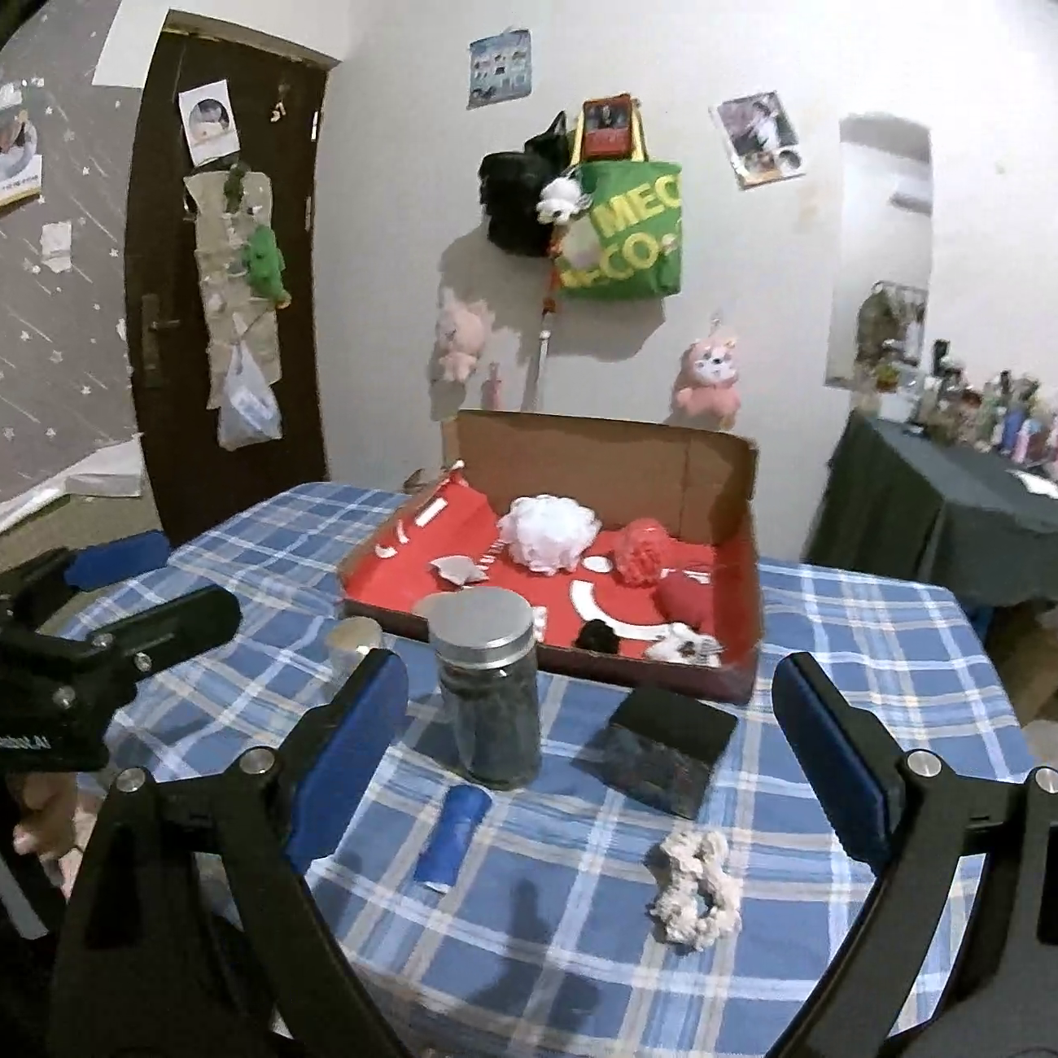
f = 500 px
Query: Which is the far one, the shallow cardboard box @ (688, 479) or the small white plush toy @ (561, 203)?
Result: the small white plush toy
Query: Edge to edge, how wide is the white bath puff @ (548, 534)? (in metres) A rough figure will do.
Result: 0.09 metres
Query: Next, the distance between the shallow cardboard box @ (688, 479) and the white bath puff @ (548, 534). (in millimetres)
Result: 177 millimetres
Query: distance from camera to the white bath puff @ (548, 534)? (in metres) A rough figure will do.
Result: 0.50 metres
